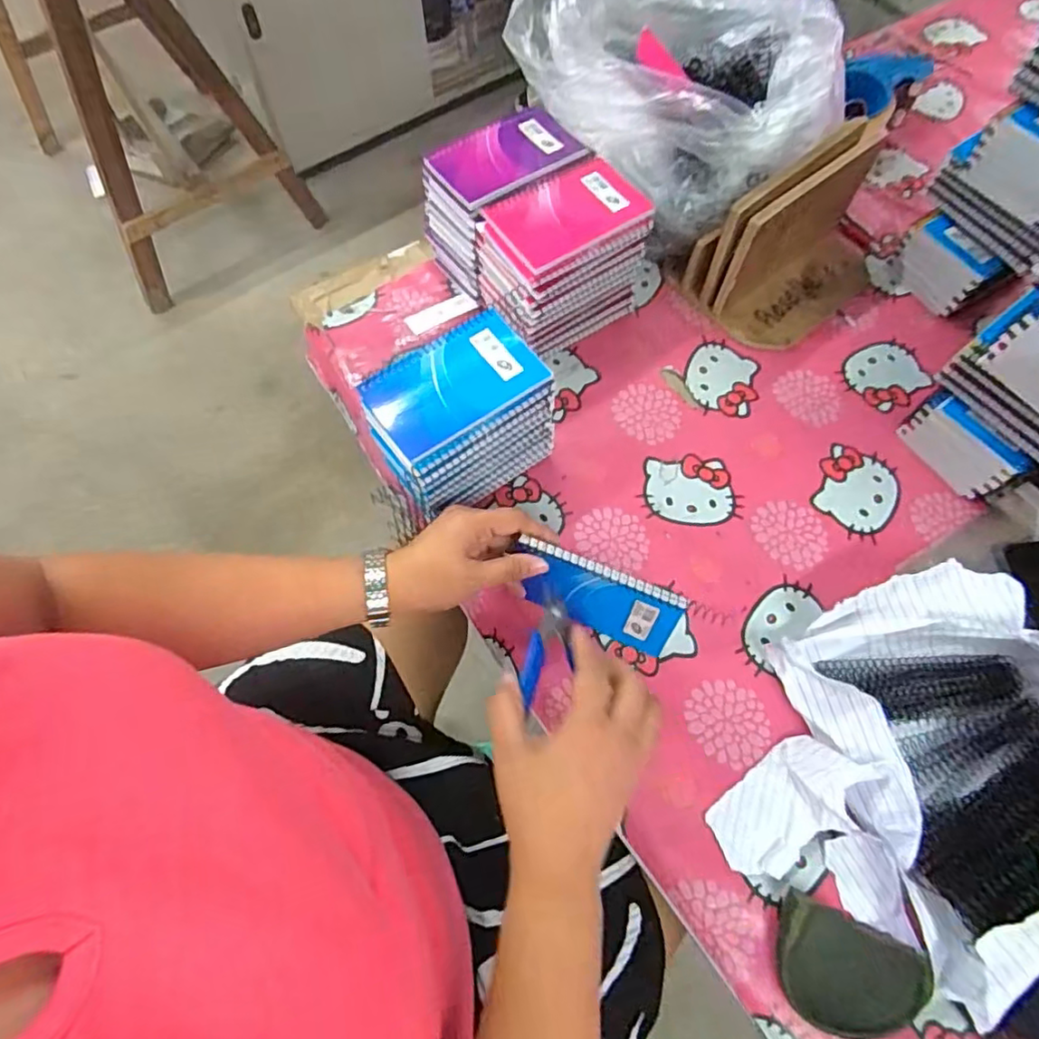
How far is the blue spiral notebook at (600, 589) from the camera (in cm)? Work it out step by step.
Edges: (513, 545), (683, 616)
True span ≈ 14.2 cm
Apparent span = √((683 - 513)² + (616 - 545)²) = 184 px
Focal length ≈ 610 px
Distance from the camera = focal length × true span / apparent span = 610 × 14.2 / 184 = 47.1 cm
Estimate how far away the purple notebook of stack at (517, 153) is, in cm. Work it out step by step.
Edges: (424, 169), (589, 152)
True span ≈ 15.6 cm
Apparent span = √((589 - 424)² + (169 - 152)²) = 166 px
Distance from the camera = focal length × true span / apparent span = 610 × 15.6 / 166 = 57.3 cm
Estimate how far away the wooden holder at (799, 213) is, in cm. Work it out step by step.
Edges: (680, 291), (887, 136)
True span ≈ 25.4 cm
Apparent span = √((887 - 680)² + (291 - 136)²) = 259 px
Distance from the camera = focal length × true span / apparent span = 610 × 25.4 / 259 = 59.8 cm
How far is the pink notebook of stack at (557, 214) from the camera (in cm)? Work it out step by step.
Edges: (504, 253), (633, 184)
True span ≈ 13.1 cm
Apparent span = √((633 - 504)² + (253 - 184)²) = 146 px
Distance from the camera = focal length × true span / apparent span = 610 × 13.1 / 146 = 54.7 cm
